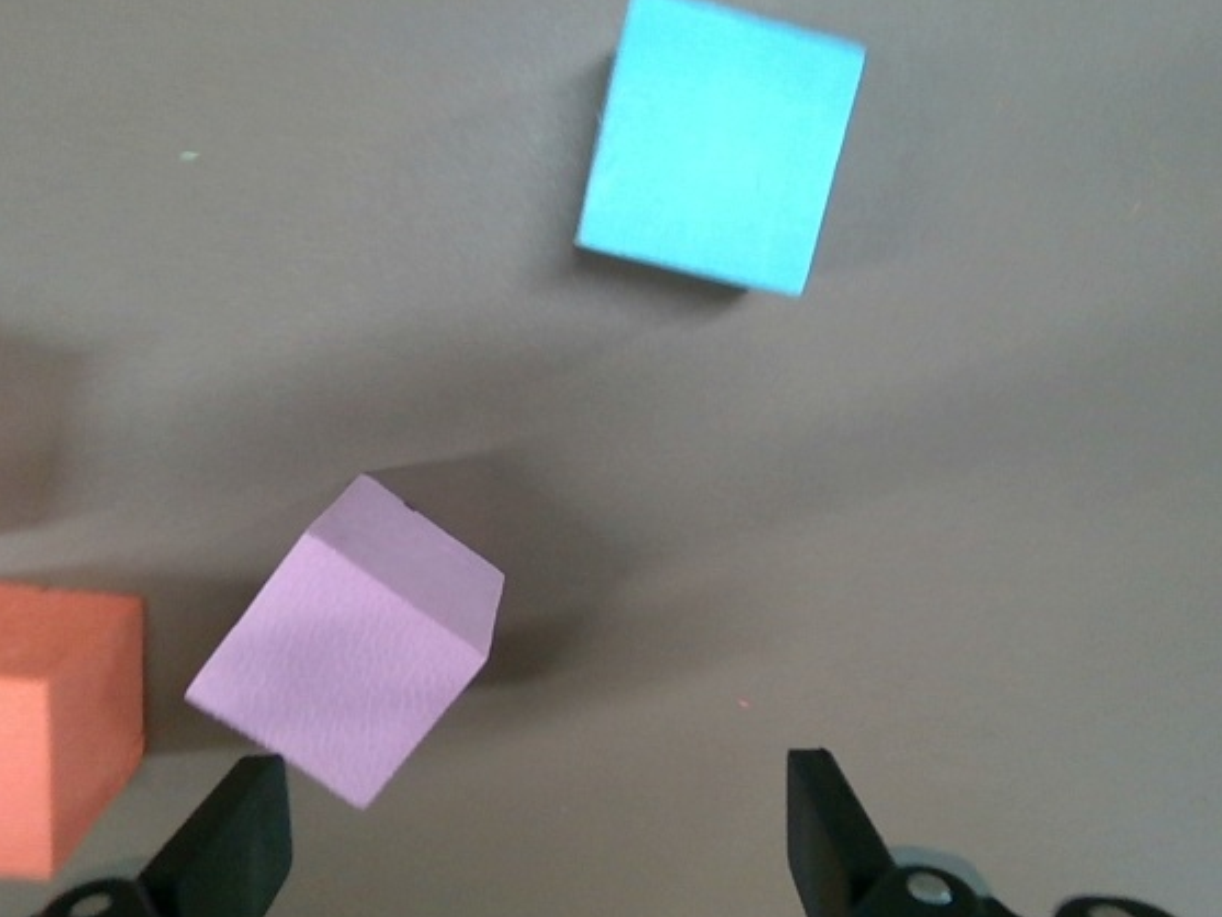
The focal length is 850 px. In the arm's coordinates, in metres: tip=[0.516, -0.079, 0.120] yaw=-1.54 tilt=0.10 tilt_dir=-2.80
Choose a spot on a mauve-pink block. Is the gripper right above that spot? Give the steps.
Mauve-pink block: pixel (349, 659)
Where the gripper would land: (547, 550)
Offset right in the picture ≈ -0.053 m
Offset up in the picture ≈ -0.010 m
Picture right, in the arm's axes = (cos(yaw), sin(yaw)) = (cos(-1.54), sin(-1.54)) = (0.031, -1.000)
Picture up, in the arm's axes = (-sin(yaw), cos(yaw)) = (1.000, 0.031)
Move = offset right × picture right + offset up × picture up = -0.053 × (0.031, -1.000) + (-0.010) × (1.000, 0.031) = (-0.012, 0.053) m
New position = tip + move = (0.516, -0.079) + (-0.012, 0.053) = (0.504, -0.026) m
Distance to move = √((-0.012)² + 0.053²) = 0.054 m
Lined up (within 0.02 m)? 0.054 ≥ 0.02, so no
